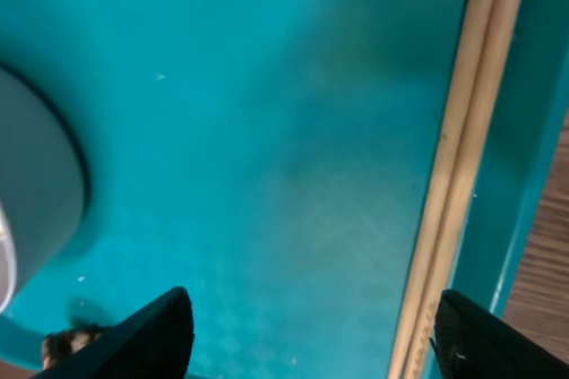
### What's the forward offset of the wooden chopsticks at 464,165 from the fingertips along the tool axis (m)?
0.045 metres

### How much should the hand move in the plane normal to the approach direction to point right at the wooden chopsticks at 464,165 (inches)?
2.1 inches to the right, then 0.8 inches up

